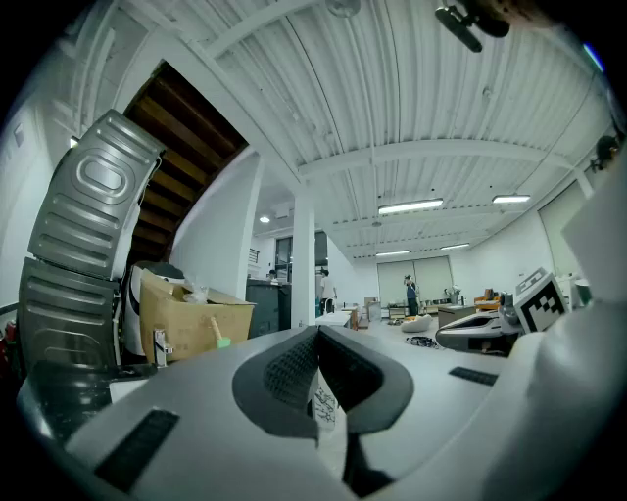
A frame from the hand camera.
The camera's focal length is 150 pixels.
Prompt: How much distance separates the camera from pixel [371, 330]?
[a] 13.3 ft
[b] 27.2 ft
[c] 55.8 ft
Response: a

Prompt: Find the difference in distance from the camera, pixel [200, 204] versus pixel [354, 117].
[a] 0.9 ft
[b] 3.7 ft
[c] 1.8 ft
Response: c

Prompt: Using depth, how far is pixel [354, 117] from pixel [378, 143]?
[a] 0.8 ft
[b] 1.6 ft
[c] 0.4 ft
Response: b

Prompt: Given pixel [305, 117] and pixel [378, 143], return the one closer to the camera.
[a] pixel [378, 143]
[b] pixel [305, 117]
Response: b

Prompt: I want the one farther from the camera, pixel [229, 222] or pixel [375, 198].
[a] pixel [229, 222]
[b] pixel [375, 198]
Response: b

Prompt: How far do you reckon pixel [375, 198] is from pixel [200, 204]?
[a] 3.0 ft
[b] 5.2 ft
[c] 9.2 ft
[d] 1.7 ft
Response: c

